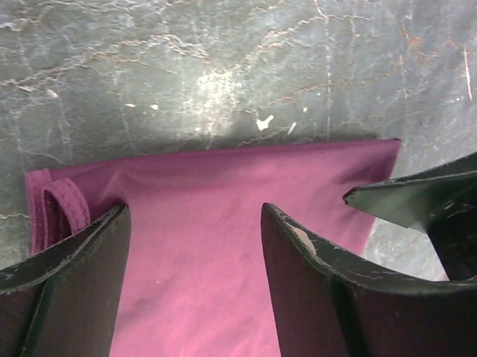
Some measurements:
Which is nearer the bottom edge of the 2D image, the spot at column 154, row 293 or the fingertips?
The spot at column 154, row 293.
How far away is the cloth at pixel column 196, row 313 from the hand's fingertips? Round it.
9 cm.
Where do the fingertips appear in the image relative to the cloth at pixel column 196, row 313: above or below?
Above.
